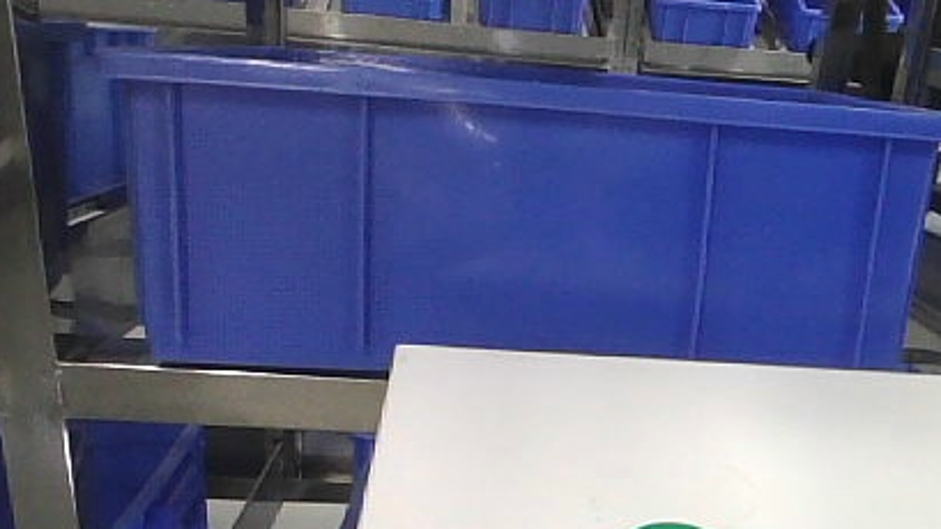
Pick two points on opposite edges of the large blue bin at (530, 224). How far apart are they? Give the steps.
Actual size ~ 43.8 cm
Endpoints: (130, 201), (920, 247)
Size in pixels = sqrt((920 - 130)**2 + (247 - 201)**2) = 791 px
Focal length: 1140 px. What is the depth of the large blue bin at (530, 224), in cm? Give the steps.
Distance = focal length * actual size / size in pixels = 1140 * 43.8 / 791 = 63.1 cm
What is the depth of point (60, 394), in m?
0.645
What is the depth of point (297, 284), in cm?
62.7
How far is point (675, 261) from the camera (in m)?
0.648
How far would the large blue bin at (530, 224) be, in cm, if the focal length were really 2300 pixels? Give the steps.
Distance = focal length * actual size / size in pixels = 2300 * 43.8 / 791 = 127.4 cm
